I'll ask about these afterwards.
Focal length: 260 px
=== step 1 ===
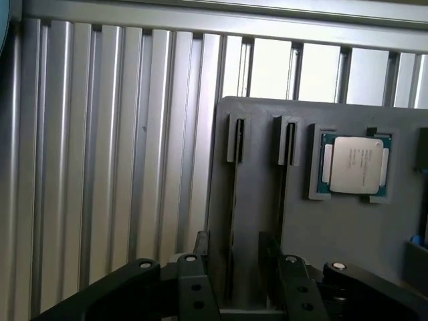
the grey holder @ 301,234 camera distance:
0.211 m
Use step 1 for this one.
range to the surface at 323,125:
0.195 m
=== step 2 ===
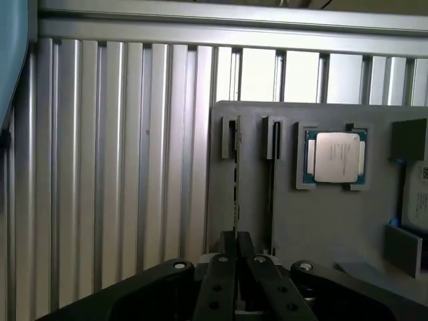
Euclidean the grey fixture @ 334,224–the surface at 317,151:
0.071 m
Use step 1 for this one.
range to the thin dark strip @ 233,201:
0.203 m
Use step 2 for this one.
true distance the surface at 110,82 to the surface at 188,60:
0.072 m
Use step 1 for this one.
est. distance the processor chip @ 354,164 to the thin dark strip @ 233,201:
0.094 m
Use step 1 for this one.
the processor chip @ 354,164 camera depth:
0.194 m
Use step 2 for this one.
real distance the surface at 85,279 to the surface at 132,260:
0.048 m
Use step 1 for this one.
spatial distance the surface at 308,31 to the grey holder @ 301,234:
0.162 m
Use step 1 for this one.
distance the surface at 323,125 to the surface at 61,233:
0.226 m
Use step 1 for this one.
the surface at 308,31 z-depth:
0.208 m
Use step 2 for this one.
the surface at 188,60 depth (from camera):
0.237 m
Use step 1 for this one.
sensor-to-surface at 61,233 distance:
0.217 m
